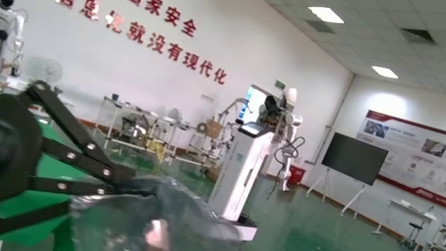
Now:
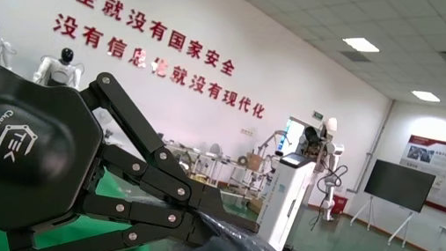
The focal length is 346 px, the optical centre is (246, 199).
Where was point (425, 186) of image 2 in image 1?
[378, 160]
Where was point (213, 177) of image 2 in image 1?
[171, 143]
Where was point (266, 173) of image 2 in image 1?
[225, 141]
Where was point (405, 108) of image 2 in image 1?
[365, 83]
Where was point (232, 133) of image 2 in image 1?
[192, 98]
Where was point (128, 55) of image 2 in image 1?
[79, 5]
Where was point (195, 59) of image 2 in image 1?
[154, 16]
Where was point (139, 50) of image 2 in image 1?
[92, 0]
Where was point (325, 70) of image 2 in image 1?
[289, 39]
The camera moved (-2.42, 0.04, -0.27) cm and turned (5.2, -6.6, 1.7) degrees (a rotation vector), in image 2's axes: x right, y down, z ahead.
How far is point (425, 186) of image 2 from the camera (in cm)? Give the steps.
Same point in image 1: (378, 160)
Lens distortion: small
With the camera's turn undone = (378, 160) rotated by (-5.2, 6.6, -1.7) degrees = (424, 186)
Parallax in x = 424 - 425 = -1 px, too small to triangulate
Estimated depth: about 628.3 cm
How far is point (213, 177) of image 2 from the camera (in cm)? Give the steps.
Same point in image 1: (171, 143)
Lens distortion: small
With the camera's turn undone = (171, 143) rotated by (-5.2, 6.6, -1.7) degrees = (211, 177)
Parallax in x = 211 - 213 = -2 px, too small to triangulate
Estimated depth: about 583.2 cm
